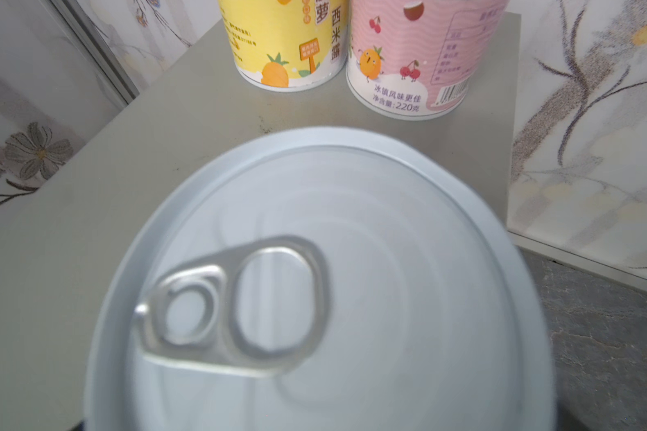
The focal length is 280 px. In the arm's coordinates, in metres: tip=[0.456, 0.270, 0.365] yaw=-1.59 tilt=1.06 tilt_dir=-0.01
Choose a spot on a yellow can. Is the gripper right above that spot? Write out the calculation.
Yellow can: at (284, 1)
Where the gripper would land: (328, 350)
Gap right in the image ≈ -0.018 m
Gap up in the image ≈ 0.129 m
Image right, in the arm's axes = (cos(yaw), sin(yaw)) = (cos(-1.59), sin(-1.59)) = (-0.019, -1.000)
Image up, in the arm's axes = (-sin(yaw), cos(yaw)) = (1.000, -0.019)
Move = gap right · image right + gap up · image up = -0.018 · (-0.019, -1.000) + 0.129 · (1.000, -0.019) = (0.129, 0.016) m
Goal = tip + move = (0.456, 0.270) + (0.129, 0.016) = (0.585, 0.286) m
Distance to move = √(0.129² + 0.016²) = 0.130 m
Lined up (within 0.02 m)? 0.130 ≥ 0.02, so no
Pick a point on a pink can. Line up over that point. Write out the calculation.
Pink can: at (428, 3)
Where the gripper would land: (328, 350)
Gap right in the image ≈ 0.041 m
Gap up in the image ≈ 0.106 m
Image right, in the arm's axes = (cos(yaw), sin(yaw)) = (cos(-1.59), sin(-1.59)) = (-0.019, -1.000)
Image up, in the arm's axes = (-sin(yaw), cos(yaw)) = (1.000, -0.019)
Move = gap right · image right + gap up · image up = 0.041 · (-0.019, -1.000) + 0.106 · (1.000, -0.019) = (0.105, -0.043) m
Goal = tip + move = (0.456, 0.270) + (0.105, -0.043) = (0.561, 0.227) m
Distance to move = √(0.105² + (-0.043)²) = 0.113 m
Lined up to begin with (within 0.02 m)? 0.113 ≥ 0.02, so no
